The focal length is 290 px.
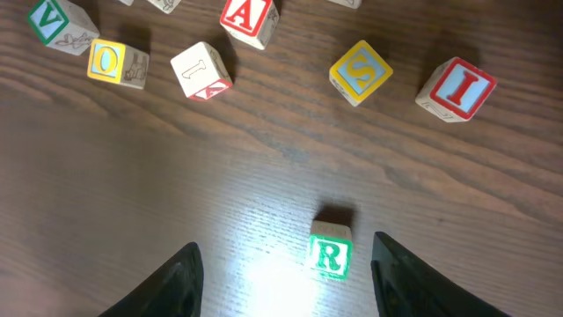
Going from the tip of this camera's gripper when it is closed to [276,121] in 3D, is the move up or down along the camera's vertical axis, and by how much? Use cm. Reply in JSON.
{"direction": "up", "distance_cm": 6.3}

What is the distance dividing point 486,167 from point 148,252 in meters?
0.285

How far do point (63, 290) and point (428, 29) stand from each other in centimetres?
39.7

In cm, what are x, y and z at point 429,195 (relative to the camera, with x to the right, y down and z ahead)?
(11.3, 2.9, 21.1)

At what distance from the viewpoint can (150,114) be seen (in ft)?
0.806

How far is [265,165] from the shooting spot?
232mm

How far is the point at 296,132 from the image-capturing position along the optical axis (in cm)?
22.5

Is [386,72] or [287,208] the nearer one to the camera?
[386,72]

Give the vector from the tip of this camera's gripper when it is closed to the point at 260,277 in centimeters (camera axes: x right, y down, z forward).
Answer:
(-1.5, 6.7, 14.6)

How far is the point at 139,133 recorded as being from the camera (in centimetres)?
24.9

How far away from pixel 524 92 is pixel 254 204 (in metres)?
0.211

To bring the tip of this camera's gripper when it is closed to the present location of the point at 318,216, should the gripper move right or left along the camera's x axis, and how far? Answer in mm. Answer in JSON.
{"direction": "right", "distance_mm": 32}

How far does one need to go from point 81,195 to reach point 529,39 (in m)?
0.380

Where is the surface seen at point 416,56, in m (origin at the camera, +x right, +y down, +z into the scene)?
(0.100, -0.072, 0.205)

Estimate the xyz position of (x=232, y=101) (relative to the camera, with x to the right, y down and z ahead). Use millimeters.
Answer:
(-37, -45, 232)

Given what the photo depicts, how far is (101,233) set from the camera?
0.265 meters

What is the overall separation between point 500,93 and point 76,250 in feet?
1.253

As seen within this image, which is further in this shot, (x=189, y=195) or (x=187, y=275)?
(x=189, y=195)

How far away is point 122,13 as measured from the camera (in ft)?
0.795

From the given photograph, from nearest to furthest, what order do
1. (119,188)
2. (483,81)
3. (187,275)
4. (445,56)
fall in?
(187,275) → (483,81) → (445,56) → (119,188)

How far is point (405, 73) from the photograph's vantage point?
0.679 ft

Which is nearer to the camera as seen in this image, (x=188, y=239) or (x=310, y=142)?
(x=310, y=142)

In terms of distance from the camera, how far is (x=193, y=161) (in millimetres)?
242

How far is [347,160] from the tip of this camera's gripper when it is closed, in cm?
14.0

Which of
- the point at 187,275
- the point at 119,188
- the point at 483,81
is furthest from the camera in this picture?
the point at 119,188

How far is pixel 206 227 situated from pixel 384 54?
199mm

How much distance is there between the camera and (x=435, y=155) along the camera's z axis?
0.208 m
